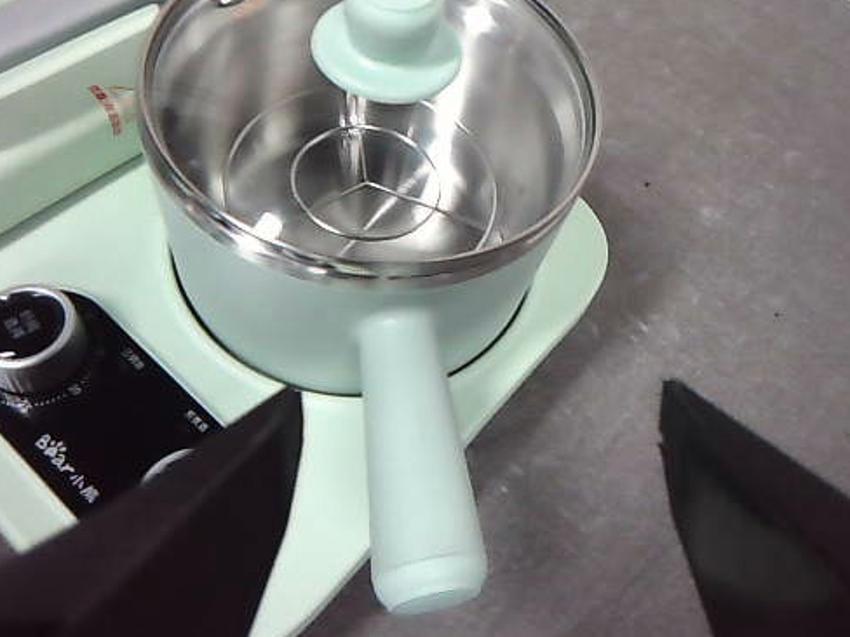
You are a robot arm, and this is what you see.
The width across the handle at pixel <425, 536> works out to 2.8 centimeters.
Judging from the image, the handle at pixel <425, 536> is about 8.3 centimeters long.
The z-distance from the camera to the handle at pixel <425, 536> is 21.0 centimeters.
